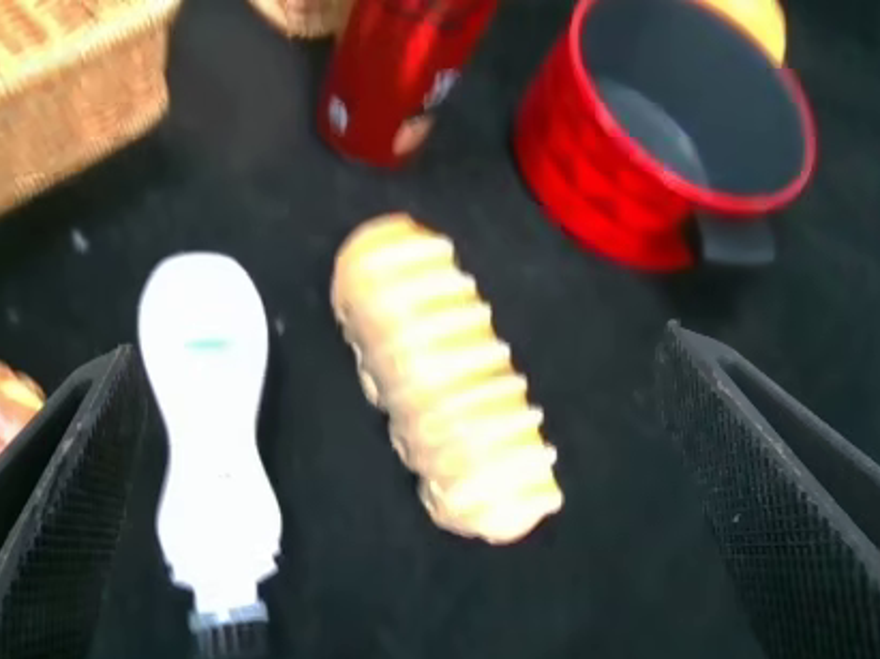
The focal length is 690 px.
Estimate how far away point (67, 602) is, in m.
0.09
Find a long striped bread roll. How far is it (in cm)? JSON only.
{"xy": [433, 360], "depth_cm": 28.0}
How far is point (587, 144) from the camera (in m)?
0.33
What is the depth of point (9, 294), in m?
0.28
